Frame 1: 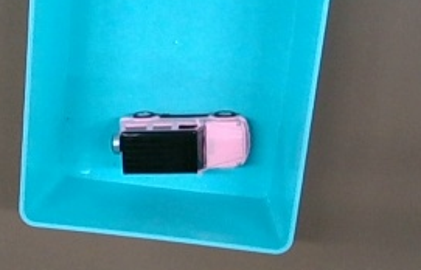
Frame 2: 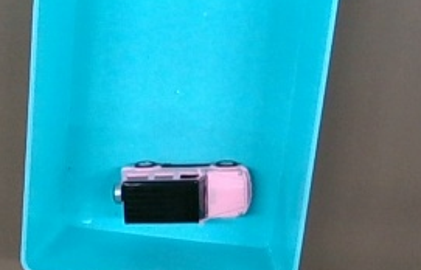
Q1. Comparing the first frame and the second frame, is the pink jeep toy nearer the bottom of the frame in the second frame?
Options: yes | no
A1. yes

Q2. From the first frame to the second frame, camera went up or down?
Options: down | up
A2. up

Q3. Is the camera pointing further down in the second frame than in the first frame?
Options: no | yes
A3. no

